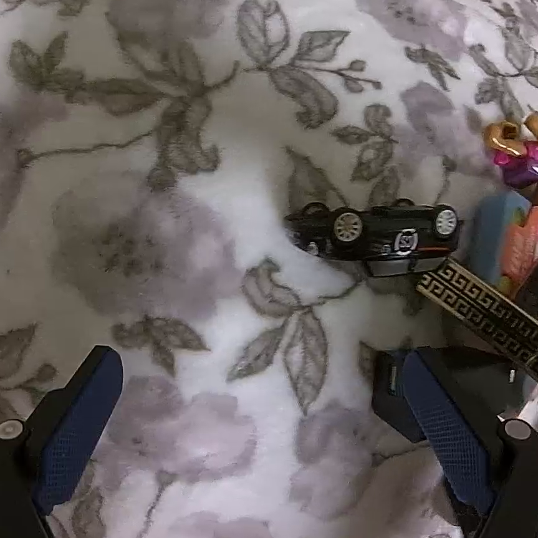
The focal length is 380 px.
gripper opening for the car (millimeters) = 26
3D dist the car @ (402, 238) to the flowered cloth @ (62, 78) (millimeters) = 154
